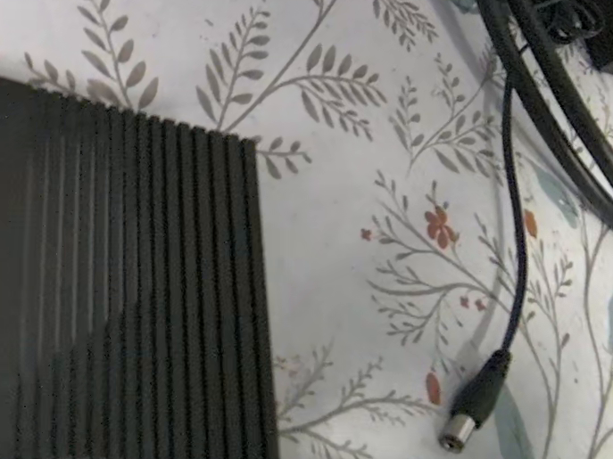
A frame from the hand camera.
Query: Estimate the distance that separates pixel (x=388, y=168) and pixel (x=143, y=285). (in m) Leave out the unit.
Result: 0.120
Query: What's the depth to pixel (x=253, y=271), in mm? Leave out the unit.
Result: 125
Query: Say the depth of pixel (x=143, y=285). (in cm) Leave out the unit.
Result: 10.7
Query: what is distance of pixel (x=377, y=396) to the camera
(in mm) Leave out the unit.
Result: 175
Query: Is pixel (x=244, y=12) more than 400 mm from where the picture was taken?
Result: No
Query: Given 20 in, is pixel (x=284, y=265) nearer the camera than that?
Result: Yes
